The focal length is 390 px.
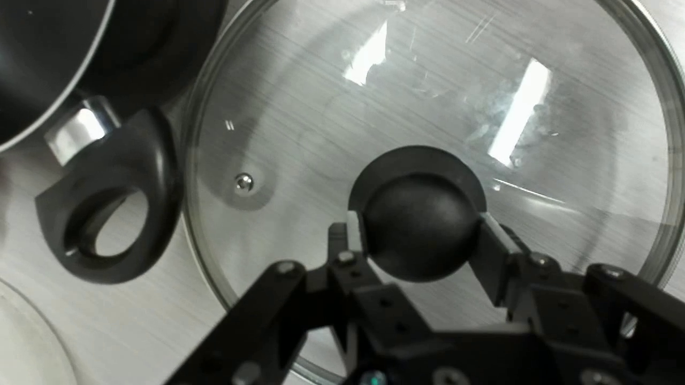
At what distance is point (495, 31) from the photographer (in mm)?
217

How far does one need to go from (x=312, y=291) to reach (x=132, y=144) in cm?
10.1

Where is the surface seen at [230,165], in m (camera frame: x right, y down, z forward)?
(-0.078, -0.019, 0.271)

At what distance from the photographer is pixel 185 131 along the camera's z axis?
0.211 metres

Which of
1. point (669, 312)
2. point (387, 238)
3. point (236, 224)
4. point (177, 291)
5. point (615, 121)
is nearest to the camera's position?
point (669, 312)

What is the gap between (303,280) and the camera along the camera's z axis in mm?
115

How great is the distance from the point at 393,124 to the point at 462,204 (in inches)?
3.97

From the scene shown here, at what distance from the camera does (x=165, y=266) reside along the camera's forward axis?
11.96 inches

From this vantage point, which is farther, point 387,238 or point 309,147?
point 309,147

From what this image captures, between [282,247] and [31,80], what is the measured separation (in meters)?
0.217

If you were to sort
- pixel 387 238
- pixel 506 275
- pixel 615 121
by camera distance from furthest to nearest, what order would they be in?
1. pixel 615 121
2. pixel 387 238
3. pixel 506 275

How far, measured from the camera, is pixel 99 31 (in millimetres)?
151

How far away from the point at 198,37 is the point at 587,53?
0.731 ft

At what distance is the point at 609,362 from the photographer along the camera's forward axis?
0.077 metres

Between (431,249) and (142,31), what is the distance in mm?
168

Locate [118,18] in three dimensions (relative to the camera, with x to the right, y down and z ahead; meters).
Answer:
(-0.090, -0.070, 0.157)

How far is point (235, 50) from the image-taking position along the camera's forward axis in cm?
25.1

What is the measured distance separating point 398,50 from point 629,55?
0.121 m

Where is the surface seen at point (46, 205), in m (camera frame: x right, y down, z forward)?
(-0.134, 0.005, 0.177)

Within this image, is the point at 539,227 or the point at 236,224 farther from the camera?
the point at 236,224

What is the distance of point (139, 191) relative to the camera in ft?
0.529

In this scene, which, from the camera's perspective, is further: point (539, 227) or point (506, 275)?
point (539, 227)

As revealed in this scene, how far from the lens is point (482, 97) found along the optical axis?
0.227 m
